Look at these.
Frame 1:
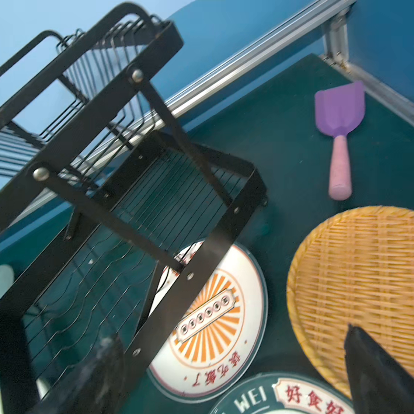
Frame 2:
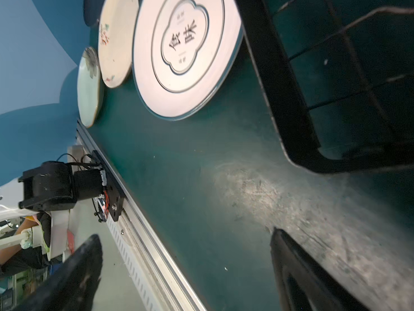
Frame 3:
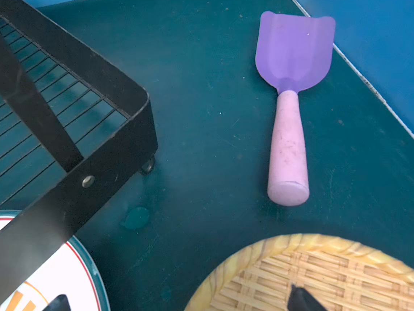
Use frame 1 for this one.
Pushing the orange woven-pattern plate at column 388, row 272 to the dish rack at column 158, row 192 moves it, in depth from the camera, farther
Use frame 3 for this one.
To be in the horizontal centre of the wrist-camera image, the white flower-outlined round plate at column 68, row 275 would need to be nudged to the right.
